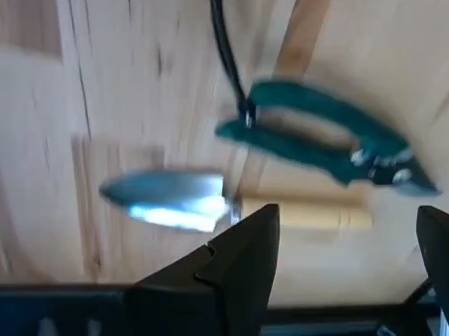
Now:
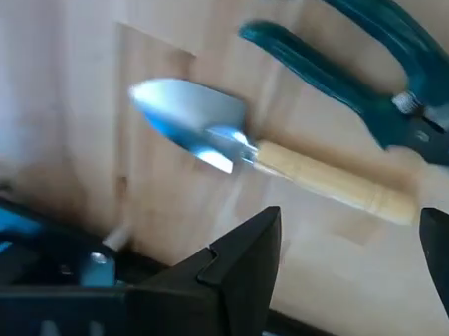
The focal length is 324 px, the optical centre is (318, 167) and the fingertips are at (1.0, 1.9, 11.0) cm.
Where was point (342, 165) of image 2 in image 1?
[311, 201]
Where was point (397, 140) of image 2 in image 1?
[354, 180]
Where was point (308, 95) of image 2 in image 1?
[275, 160]
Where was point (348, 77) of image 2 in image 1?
[313, 145]
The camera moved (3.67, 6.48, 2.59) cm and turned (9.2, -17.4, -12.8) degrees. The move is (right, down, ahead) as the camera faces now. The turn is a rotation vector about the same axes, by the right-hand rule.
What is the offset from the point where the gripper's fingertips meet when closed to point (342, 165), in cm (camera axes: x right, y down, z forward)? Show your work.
Match in image 1: (311, 201)
Lens distortion: small
Without the rotation = (311, 201) rotated by (-9.2, 17.4, 12.8) degrees = (398, 266)
Disparity in y = 266 - 165 = 101 px
Pixels from centre = 266 - 167 = 99 px
Depth = (focal length * move down - pixels from centre * move ahead) / disparity = (324 * 6.48 - 99 * 2.59) / 101 = (2099.52 - 256.41) / 101 = 1843.11 / 101 = 18.2 cm
Right of the camera = (x - centre x) * depth / focal length = (342 - 318) * 18.2 / 324 = 1.3 cm
Down from the camera = (y - centre y) * depth / focal length = (165 - 167) * 18.2 / 324 = -0.1 cm
From the fingertips = (right, down, depth) - fingertips = (1.3, -0.1, 18.2) - (1.0, 1.9, 11.0) = (0.3, -2.0, 7.2) cm
Between the fingers? no
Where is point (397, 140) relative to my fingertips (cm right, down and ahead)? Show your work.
Match in image 1: (354, 180)
Lens distortion: small
Without the rotation = (354, 180) rotated by (-9.2, 17.4, 12.8) degrees = (451, 257)
Disparity in y = 257 - 140 = 117 px
Pixels from centre = 257 - 167 = 90 px
Depth = (focal length * move down - pixels from centre * move ahead) / disparity = (324 * 6.48 - 90 * 2.59) / 117 = (2099.52 - 233.1) / 117 = 1866.42 / 117 = 16.0 cm
Right of the camera = (x - centre x) * depth / focal length = (397 - 318) * 16.0 / 324 = 3.9 cm
Down from the camera = (y - centre y) * depth / focal length = (140 - 167) * 16.0 / 324 = -1.3 cm
From the fingertips = (right, down, depth) - fingertips = (3.9, -1.3, 16.0) - (1.0, 1.9, 11.0) = (2.9, -3.2, 5.0) cm
Between the fingers? no
